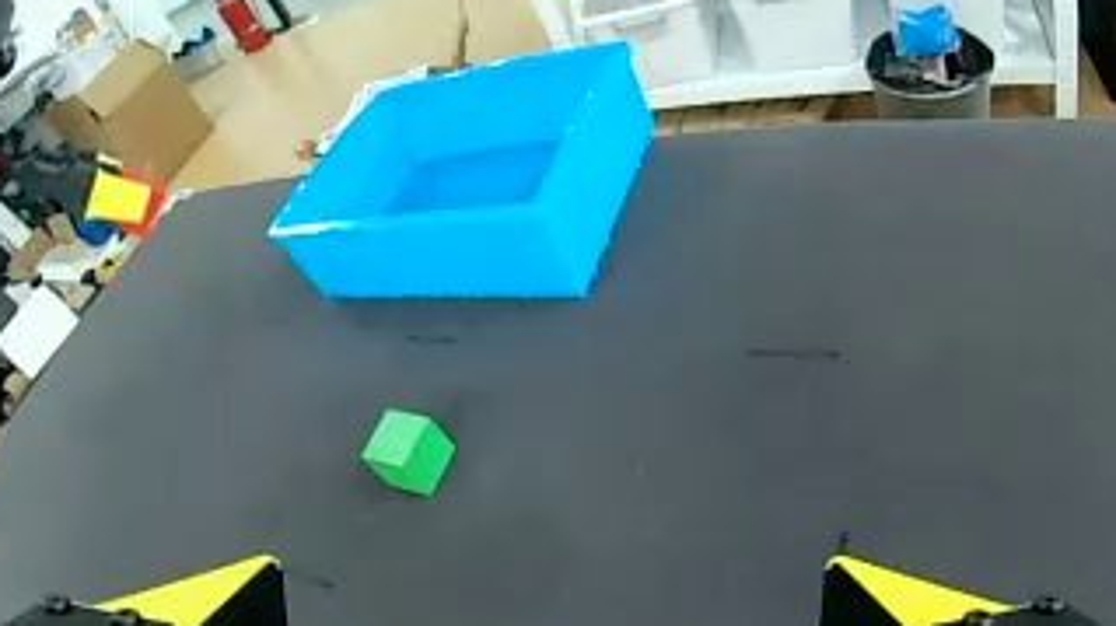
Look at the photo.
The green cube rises 2.7 cm from the work surface.
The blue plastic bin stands 7.0 cm high.
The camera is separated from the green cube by 35.2 cm.
